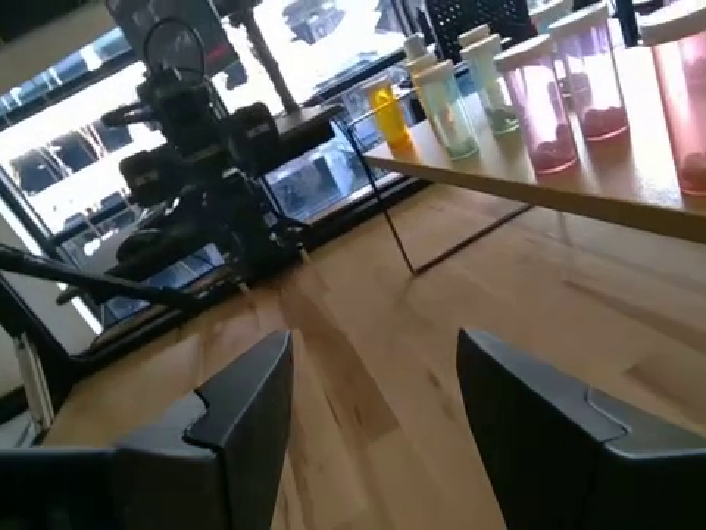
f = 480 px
Of the surface at <233, 228> and the surface at <159, 162>, the shallower in depth is the surface at <159, 162>.
Relative to the camera, the surface at <664, 22> sits at a depth of 15.2 cm.
The distance of the surface at <159, 162> from the surface at <664, 22> is about 51.8 cm.
The distance between the lens and the surface at <136, 318> is 79.2 cm.
Of the surface at <459, 105> and the surface at <549, 498>, the lower depth value goes to the surface at <549, 498>.
